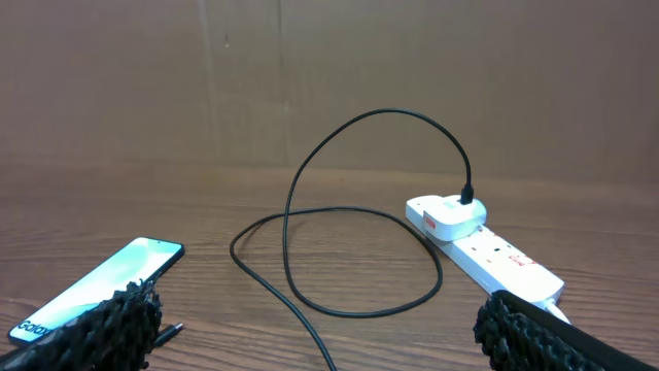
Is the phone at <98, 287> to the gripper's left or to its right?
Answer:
left
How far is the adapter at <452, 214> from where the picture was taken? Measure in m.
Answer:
0.380
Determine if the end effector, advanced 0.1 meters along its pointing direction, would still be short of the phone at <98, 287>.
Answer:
yes
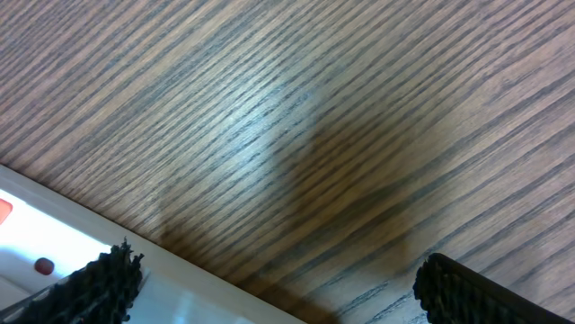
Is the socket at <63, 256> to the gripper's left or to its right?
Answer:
left
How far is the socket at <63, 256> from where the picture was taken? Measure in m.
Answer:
0.099
